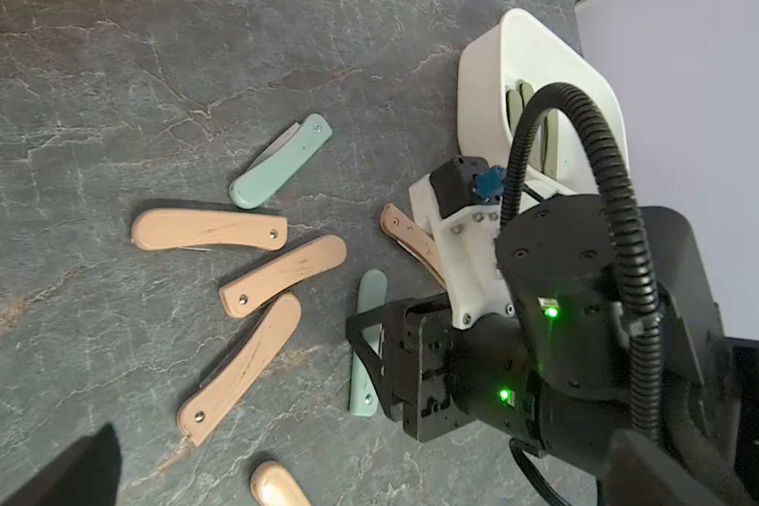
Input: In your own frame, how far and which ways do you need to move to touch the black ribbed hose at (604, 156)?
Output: 79 mm right, 25 mm up, 78 mm forward
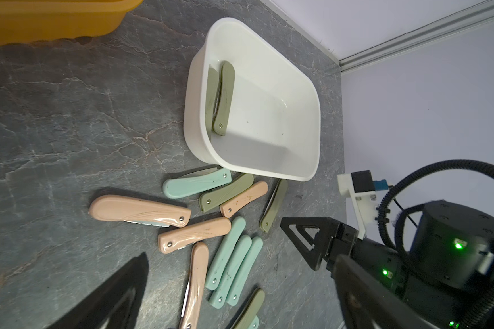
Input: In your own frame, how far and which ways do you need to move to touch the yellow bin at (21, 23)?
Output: 134 mm left, 105 mm up, 81 mm forward
